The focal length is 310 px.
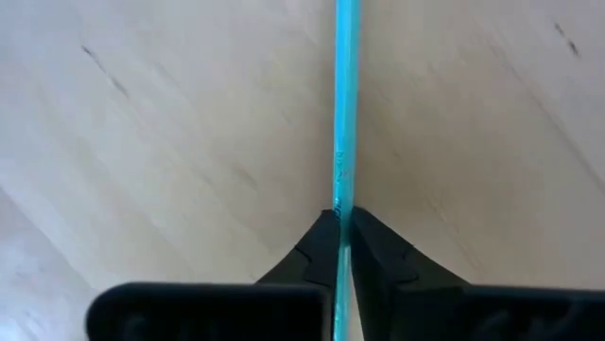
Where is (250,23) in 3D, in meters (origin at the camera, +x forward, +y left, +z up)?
(0.107, 0.019, 0.053)

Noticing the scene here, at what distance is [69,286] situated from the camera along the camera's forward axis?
0.14 m

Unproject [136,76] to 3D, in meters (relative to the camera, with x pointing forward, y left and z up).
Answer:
(0.117, 0.065, 0.038)

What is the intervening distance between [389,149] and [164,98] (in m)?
0.09

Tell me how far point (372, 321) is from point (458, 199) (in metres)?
0.06

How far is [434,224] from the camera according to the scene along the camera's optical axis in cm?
11.1

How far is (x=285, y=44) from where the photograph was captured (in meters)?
0.11

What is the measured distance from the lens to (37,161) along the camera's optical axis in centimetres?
13.1

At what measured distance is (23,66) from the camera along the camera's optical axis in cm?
12.3

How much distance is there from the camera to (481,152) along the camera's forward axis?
0.10 metres

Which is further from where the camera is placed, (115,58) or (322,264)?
(115,58)

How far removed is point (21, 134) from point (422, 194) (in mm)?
166

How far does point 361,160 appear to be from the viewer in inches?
4.35

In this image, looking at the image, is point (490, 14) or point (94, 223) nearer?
point (490, 14)

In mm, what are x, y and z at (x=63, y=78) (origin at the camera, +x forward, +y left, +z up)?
(121, 97, 38)

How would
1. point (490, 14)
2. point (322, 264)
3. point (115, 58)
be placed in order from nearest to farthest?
point (322, 264), point (490, 14), point (115, 58)

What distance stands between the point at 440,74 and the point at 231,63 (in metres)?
0.07

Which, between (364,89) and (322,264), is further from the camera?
(364,89)

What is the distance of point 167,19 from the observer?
0.11 meters

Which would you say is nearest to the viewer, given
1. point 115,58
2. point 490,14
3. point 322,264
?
point 322,264

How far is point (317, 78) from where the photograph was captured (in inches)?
4.22

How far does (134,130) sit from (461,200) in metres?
0.13
